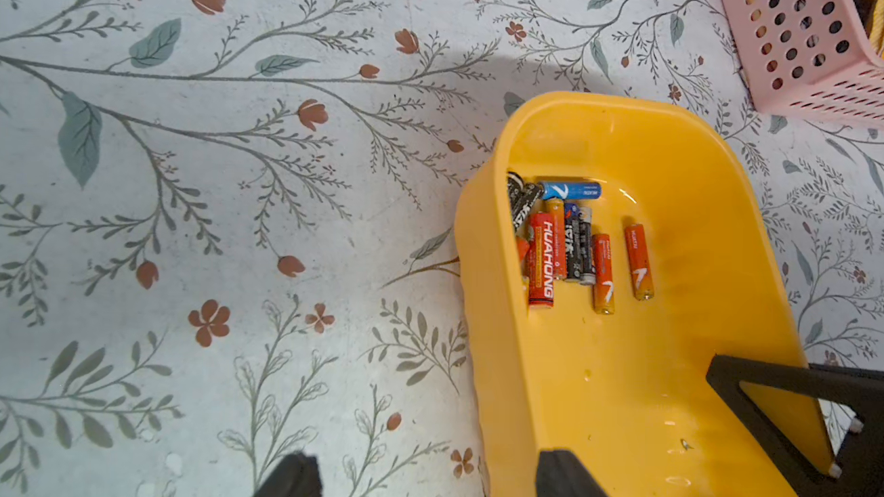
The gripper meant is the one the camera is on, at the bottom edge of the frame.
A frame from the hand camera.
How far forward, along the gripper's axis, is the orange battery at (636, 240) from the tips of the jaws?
6.8 in
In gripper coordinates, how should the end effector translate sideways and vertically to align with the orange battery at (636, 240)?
Right 4.6 in, down 1.8 in
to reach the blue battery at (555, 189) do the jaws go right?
Yes
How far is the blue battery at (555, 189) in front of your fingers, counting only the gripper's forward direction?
6.9 in
